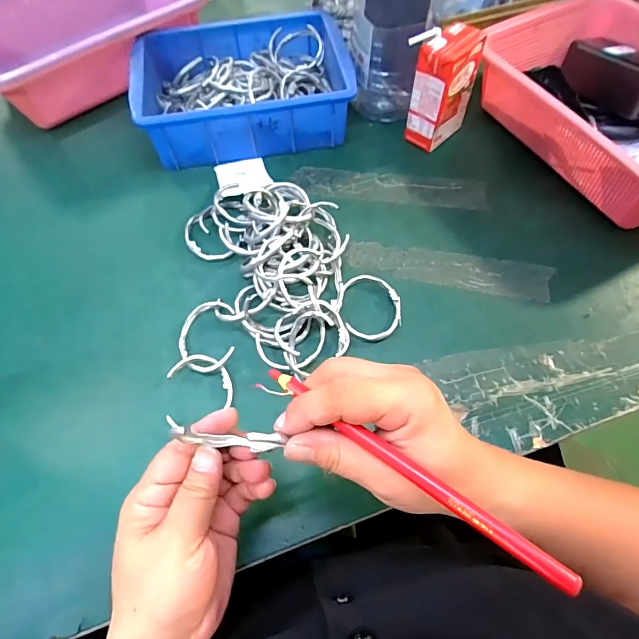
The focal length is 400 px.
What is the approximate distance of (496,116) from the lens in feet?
1.610

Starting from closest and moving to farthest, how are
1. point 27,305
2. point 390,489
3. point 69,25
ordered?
1. point 390,489
2. point 27,305
3. point 69,25

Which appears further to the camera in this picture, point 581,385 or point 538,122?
point 538,122

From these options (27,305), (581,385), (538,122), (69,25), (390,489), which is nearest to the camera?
(390,489)

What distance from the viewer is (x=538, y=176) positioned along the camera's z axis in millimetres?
458

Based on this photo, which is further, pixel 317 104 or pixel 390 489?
pixel 317 104

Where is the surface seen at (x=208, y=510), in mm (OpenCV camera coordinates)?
(-62, 107, 223)

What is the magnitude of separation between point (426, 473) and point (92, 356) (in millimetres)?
323

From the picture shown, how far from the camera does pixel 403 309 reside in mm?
385

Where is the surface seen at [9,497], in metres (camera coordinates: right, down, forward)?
(-0.245, 0.141, 0.317)

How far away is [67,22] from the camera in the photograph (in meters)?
0.634

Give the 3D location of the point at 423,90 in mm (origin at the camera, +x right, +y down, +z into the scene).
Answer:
(112, -247, 432)

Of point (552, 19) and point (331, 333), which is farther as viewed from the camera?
point (552, 19)

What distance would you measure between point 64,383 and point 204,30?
1.450ft

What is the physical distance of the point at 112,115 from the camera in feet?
1.706

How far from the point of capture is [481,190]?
452 mm

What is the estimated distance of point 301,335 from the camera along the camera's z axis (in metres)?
0.368

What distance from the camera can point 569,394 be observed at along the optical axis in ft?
1.124

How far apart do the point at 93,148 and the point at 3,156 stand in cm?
10.7

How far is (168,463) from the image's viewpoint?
9.06 inches

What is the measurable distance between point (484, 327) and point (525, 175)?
0.693 feet

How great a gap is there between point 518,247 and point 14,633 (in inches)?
20.58

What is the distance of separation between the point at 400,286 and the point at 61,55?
45.8 cm
